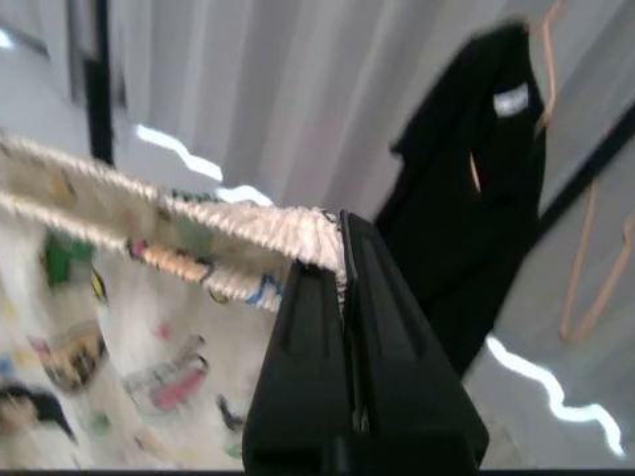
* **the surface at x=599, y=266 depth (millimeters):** 1175
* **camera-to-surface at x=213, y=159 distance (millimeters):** 1705
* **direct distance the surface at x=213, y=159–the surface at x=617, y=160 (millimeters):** 1315
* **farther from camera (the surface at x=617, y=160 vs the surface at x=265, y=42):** surface at x=265, y=42
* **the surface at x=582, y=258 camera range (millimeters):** 1188
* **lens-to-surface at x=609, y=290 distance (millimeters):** 1195
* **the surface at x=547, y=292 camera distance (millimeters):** 1300
